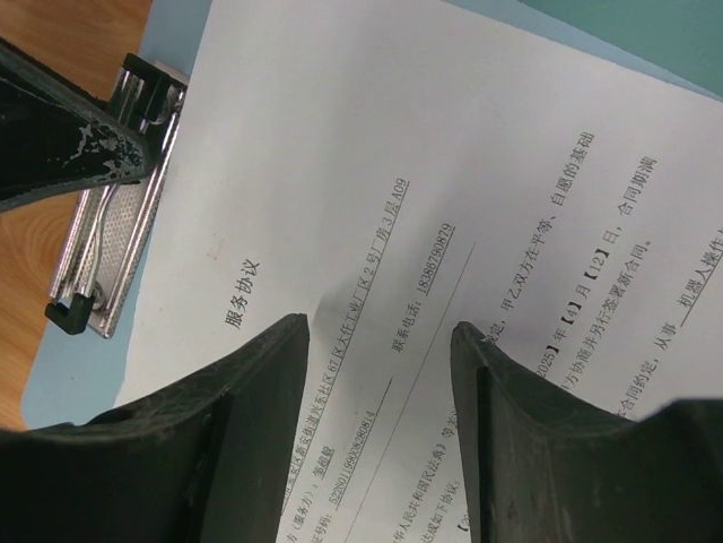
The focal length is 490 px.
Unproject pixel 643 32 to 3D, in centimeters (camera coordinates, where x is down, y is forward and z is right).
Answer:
(-6.3, 12.1, 7.4)

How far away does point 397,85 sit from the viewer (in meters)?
0.14

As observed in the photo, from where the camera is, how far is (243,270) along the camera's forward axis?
16.8cm

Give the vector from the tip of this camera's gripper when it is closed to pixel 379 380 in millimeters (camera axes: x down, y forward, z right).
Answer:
(19, 10, 1)

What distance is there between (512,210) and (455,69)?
1.75 inches

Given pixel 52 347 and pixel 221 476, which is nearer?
pixel 221 476

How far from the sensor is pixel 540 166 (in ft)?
0.44

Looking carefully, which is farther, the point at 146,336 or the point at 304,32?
the point at 146,336

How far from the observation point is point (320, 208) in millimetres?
157

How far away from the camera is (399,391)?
0.16m

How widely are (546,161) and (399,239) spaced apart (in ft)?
0.16

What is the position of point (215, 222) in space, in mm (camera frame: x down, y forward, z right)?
(-17, 168, -49)

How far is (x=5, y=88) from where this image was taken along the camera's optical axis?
12.1 centimetres

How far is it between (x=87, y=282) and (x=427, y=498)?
0.14 metres

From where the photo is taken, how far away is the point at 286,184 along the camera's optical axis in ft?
0.52

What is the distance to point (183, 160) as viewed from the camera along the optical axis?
0.17 m

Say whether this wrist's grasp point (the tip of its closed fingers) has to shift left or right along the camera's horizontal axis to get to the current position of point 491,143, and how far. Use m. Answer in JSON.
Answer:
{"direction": "right", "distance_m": 0.033}

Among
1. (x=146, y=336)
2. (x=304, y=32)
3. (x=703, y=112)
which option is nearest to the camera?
(x=703, y=112)

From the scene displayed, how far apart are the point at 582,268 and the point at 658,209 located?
26mm

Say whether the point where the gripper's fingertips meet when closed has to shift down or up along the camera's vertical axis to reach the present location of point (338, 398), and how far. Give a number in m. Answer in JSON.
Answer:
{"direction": "down", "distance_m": 0.026}

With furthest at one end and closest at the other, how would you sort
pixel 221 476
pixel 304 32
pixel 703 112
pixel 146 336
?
pixel 146 336 → pixel 304 32 → pixel 703 112 → pixel 221 476

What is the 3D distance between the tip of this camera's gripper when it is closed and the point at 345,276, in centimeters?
2.0

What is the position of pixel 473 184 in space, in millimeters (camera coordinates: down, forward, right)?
(-26, 142, 34)

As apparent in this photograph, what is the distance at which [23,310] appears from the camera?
202mm

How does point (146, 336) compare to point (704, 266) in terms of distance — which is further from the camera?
point (146, 336)

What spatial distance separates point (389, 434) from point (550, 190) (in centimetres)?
9.3

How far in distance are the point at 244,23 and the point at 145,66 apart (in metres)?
0.04
